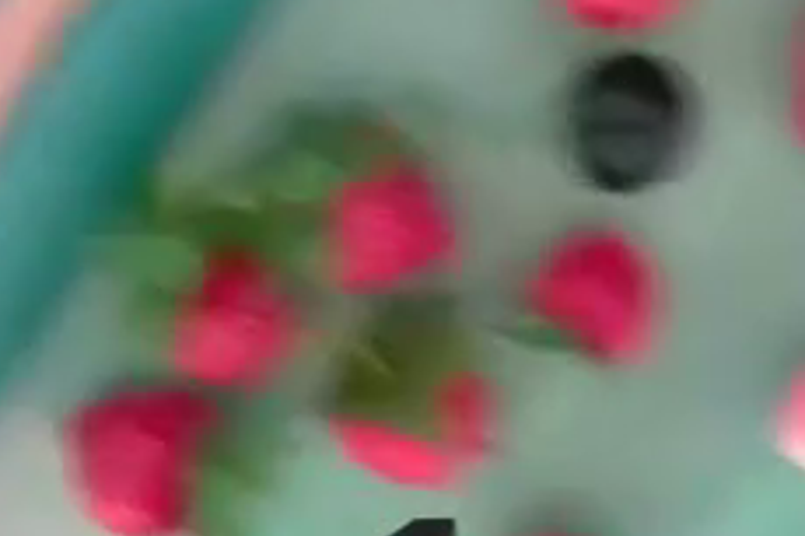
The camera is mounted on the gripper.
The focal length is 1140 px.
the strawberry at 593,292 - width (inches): 1.1
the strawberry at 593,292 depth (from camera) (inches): 9.0
